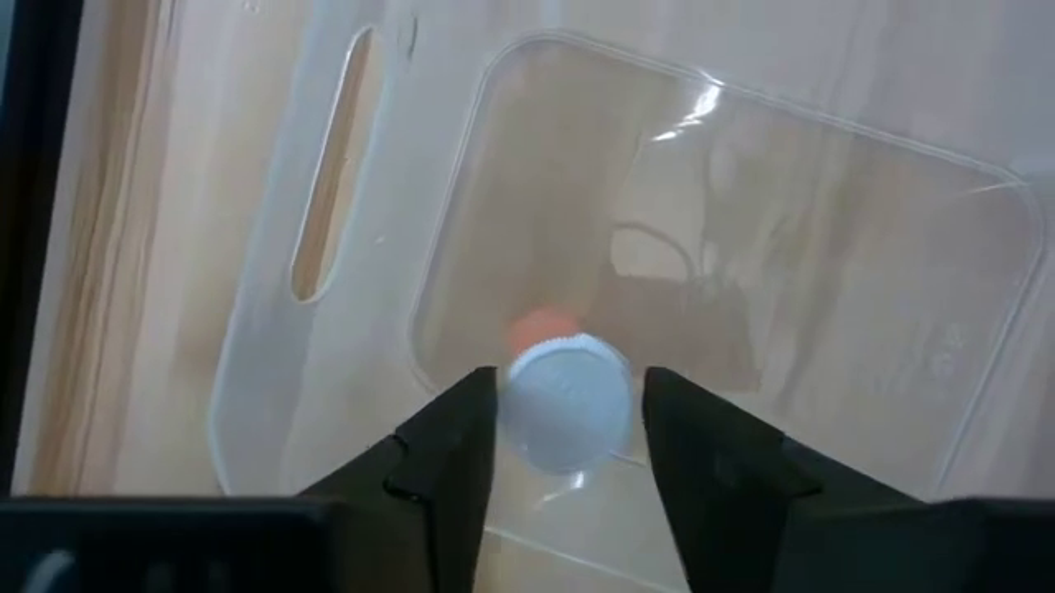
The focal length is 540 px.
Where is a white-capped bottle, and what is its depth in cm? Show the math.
Position in the image: (564, 392)
Edge pixels: (505, 384), (632, 404)
Span in the image = √((632 - 505)² + (404 - 384)²) = 129 px
True span ≈ 2.5 cm
Depth = focal length × true span / span in the image = 540 × 2.5 / 129 = 10.5 cm
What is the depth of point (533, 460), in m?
0.106
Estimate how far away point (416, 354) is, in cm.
17.3
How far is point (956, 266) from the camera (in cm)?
15.9
